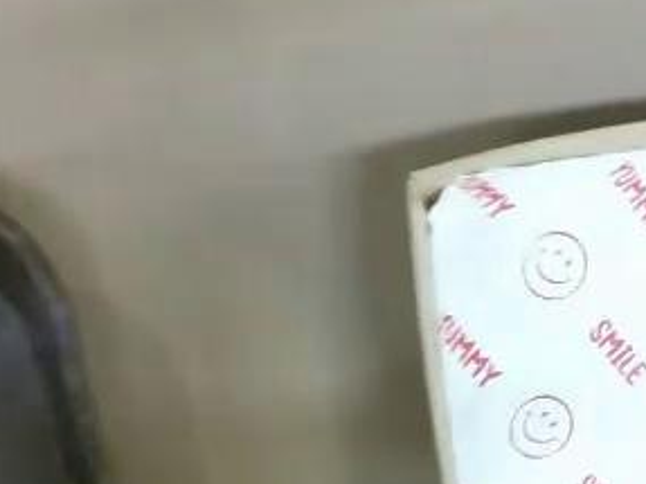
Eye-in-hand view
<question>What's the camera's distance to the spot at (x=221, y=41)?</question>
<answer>approx. 198 millimeters</answer>
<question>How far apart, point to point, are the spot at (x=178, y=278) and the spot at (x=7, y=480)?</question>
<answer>approx. 71 millimeters</answer>
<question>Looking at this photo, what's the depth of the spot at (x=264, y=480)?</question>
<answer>approx. 209 millimeters</answer>
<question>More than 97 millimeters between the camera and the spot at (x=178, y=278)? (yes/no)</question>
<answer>yes</answer>
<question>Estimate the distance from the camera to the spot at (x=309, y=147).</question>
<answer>approx. 202 millimeters</answer>
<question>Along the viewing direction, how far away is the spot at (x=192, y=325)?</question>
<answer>approx. 204 millimeters</answer>
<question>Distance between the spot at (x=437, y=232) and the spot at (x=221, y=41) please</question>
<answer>approx. 72 millimeters</answer>
